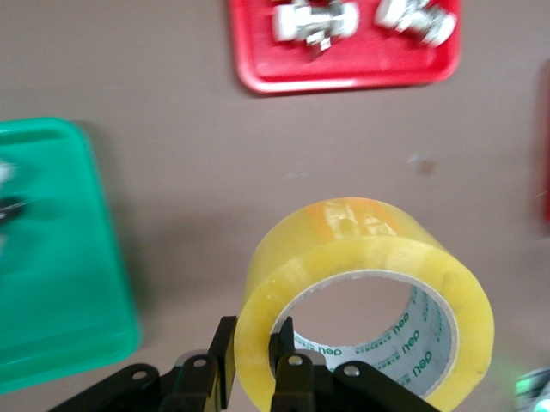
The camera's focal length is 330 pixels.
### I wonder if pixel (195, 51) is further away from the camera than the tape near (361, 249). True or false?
True.

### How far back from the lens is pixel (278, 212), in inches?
Roughly 19.9 inches.

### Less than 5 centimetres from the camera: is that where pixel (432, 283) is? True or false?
False.

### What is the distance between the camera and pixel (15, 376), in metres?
Estimated at 0.435 metres.

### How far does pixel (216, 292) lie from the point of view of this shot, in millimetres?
505 millimetres from the camera.

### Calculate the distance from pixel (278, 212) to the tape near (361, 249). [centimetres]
38.7 centimetres or so.

